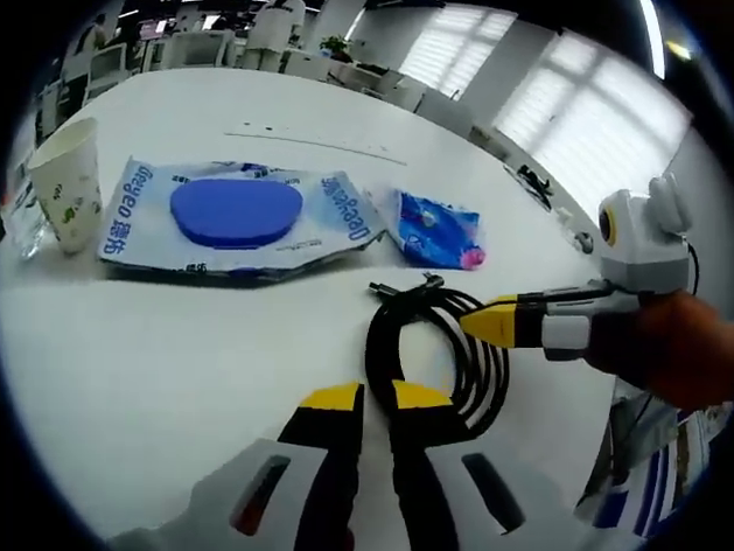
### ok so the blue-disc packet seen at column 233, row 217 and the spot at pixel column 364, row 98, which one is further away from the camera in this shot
the spot at pixel column 364, row 98

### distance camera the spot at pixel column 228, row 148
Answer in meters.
0.219 meters

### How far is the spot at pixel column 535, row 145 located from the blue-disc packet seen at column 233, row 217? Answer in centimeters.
275.4 centimeters

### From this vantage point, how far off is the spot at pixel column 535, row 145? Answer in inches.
71.2 inches

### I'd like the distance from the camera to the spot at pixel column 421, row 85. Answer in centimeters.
296.8 centimeters

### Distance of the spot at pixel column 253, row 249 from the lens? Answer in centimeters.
15.1 centimeters

